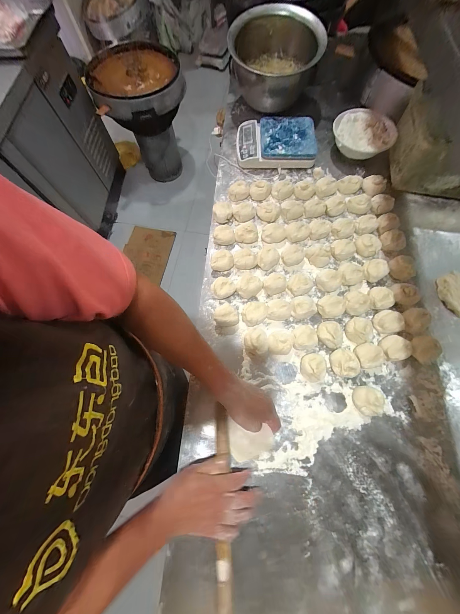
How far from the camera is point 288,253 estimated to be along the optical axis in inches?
19.97

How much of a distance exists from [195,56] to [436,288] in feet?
5.449

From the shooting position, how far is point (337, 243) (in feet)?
1.669

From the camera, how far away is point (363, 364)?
0.425 meters

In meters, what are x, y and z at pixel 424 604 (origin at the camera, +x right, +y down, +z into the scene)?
(0.297, 0.453, 0.335)

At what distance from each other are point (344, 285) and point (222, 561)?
0.549m

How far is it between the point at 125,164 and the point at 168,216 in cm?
37.8

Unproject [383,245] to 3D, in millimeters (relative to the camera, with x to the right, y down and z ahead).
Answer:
(348, -141, 499)

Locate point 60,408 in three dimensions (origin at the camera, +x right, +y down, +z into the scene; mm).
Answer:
(-129, 77, 167)

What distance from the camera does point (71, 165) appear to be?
116.8cm

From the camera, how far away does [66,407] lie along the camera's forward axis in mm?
171

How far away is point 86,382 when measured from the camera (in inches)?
7.51

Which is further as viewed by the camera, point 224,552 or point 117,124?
point 117,124

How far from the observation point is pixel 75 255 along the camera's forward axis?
0.642 feet

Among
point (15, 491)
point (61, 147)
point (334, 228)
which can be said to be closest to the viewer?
point (15, 491)

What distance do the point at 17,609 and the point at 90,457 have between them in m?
0.086

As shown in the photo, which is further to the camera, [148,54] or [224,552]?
[148,54]

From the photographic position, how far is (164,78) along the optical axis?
3.215ft

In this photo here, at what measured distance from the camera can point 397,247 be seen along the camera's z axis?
49.1 cm

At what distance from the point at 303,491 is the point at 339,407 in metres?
0.159

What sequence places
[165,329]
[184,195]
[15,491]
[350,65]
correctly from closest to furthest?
[15,491]
[165,329]
[350,65]
[184,195]

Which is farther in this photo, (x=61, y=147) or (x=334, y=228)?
(x=61, y=147)

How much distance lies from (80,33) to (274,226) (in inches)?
77.46
